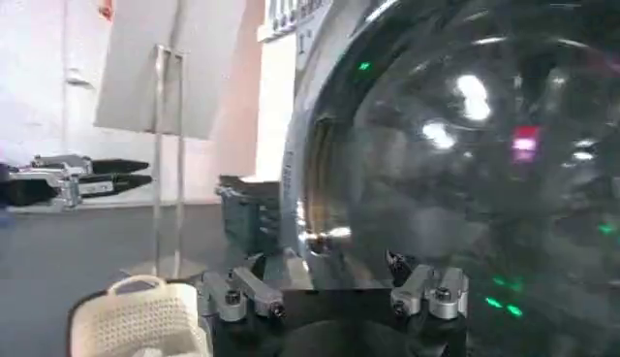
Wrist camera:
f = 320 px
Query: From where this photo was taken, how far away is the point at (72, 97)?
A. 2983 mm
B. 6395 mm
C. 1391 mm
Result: A
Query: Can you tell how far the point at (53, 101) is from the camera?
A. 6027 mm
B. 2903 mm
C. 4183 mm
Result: B
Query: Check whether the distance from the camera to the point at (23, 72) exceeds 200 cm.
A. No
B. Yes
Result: B
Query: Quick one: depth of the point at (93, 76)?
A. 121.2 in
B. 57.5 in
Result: A
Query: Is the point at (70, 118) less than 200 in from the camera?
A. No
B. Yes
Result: B
